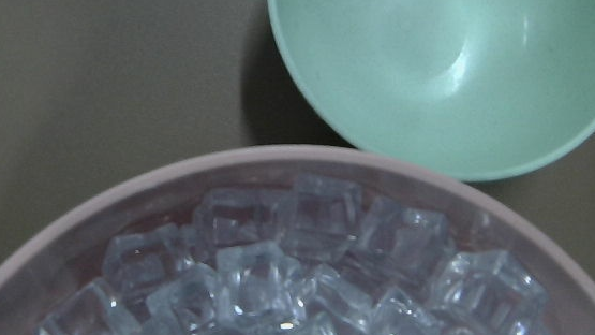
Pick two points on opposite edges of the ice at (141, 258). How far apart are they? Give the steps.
Physical size ~ 2.2 cm
Edge pixels: (116, 236), (167, 281)
Apparent size = sqrt((167 - 116)**2 + (281 - 236)**2) = 68 px
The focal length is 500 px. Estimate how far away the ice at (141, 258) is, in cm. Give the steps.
Depth = focal length * physical size / apparent size = 500 * 2.2 / 68 = 16.2 cm
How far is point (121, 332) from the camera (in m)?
0.154
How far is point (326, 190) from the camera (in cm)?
15.2
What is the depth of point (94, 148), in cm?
21.6
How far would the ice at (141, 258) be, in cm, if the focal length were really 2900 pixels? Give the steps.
Depth = focal length * physical size / apparent size = 2900 * 2.2 / 68 = 93.8 cm
